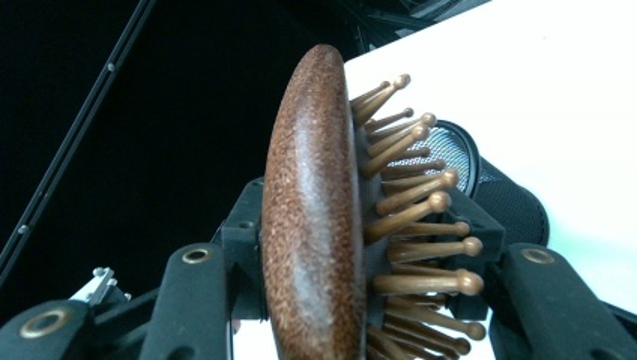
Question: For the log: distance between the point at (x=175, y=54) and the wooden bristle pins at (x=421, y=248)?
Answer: As the crow flies, the point at (x=175, y=54) to the wooden bristle pins at (x=421, y=248) is 1295 millimeters.

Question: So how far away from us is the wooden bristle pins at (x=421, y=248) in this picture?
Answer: The image puts the wooden bristle pins at (x=421, y=248) at a depth of 74 millimeters.

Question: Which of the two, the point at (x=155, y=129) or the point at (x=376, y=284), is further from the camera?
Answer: Of the pair the point at (x=155, y=129) and the point at (x=376, y=284), the one farther out is the point at (x=155, y=129).

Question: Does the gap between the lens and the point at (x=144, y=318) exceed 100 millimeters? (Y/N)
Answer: N

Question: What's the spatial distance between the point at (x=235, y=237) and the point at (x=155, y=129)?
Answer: A straight line from the point at (x=235, y=237) to the point at (x=155, y=129) would be 1221 millimeters long.

